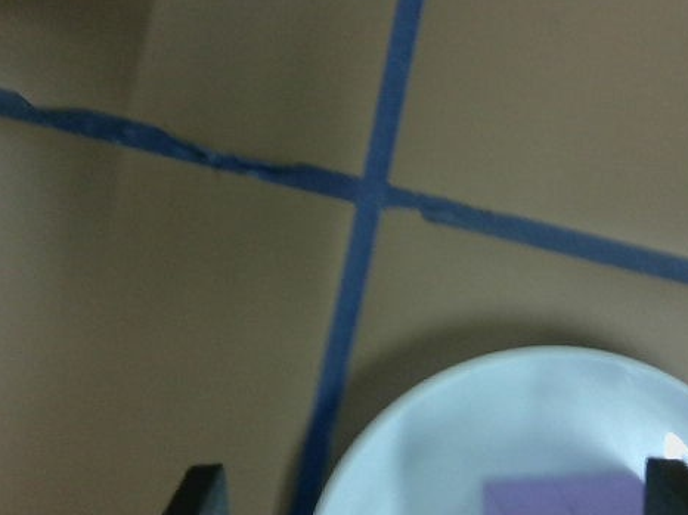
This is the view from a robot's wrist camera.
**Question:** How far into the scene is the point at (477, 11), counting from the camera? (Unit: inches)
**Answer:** 10.6 inches

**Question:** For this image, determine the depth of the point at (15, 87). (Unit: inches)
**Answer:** 10.8 inches

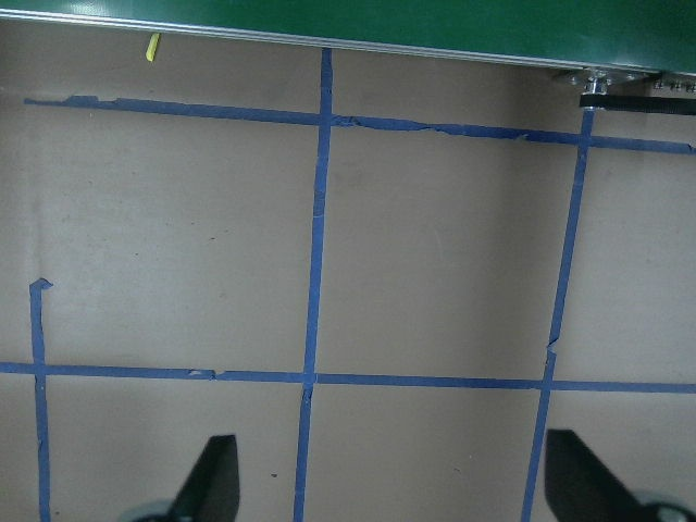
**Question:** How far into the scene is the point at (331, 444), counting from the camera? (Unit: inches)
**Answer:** 19.9 inches

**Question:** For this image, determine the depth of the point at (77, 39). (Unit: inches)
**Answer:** 16.3 inches

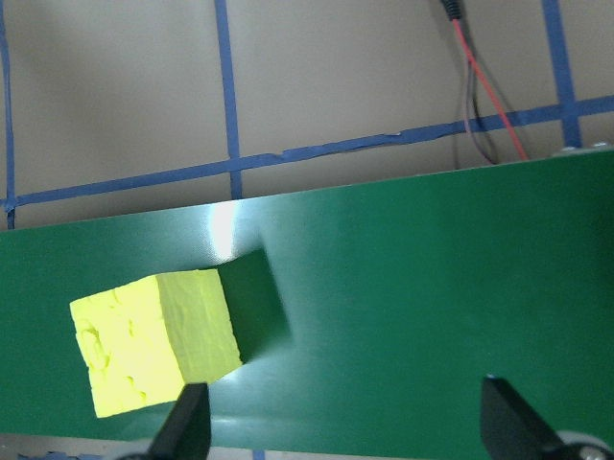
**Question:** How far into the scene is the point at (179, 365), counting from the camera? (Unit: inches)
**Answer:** 8.9 inches

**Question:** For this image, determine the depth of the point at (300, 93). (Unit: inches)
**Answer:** 13.3 inches

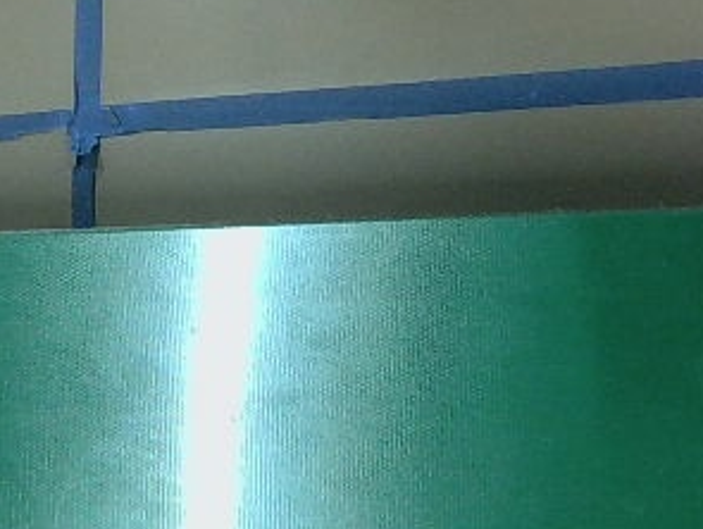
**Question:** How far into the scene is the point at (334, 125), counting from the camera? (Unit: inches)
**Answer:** 12.9 inches

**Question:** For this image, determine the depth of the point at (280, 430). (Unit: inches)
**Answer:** 10.2 inches

